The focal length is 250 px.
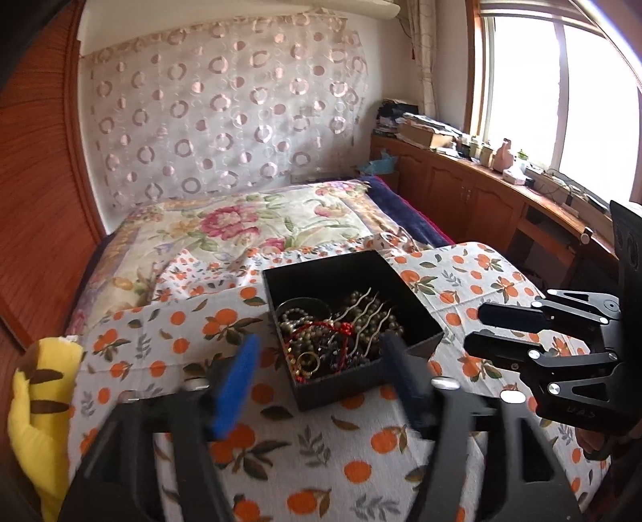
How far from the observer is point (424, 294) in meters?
0.30

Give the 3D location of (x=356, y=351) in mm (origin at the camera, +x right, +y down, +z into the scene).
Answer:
(33, 71, 214)

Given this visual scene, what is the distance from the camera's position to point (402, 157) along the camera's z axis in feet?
5.61

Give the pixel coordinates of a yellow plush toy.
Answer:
[40,409]

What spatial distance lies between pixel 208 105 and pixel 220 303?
1.84 metres

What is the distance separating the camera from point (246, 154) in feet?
5.73

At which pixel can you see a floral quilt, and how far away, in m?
(249, 225), 0.985 m

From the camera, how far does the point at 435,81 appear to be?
4.766ft

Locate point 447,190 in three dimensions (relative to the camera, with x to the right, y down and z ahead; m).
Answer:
(0.828, -0.541, 1.399)

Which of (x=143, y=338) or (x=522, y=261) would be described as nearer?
(x=143, y=338)

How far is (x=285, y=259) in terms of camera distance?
0.81 meters

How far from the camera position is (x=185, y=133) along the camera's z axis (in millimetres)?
1445

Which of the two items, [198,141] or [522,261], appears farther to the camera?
[198,141]

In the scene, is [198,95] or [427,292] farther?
[198,95]

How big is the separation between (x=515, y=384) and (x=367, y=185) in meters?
1.30

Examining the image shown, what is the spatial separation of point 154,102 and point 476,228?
7.835ft

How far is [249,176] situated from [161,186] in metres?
0.75

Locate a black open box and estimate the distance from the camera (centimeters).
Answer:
[417,305], 21.1 centimeters

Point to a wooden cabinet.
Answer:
(482,192)

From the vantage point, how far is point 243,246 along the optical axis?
34.30 inches

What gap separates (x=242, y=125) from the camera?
158.9cm
